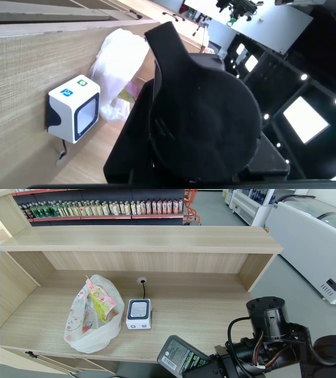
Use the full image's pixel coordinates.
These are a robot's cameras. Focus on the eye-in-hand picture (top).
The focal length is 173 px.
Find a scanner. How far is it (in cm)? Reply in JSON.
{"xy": [73, 110], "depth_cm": 32.4}
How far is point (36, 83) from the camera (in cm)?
28.5
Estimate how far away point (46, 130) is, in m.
0.37
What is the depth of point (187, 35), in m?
0.94
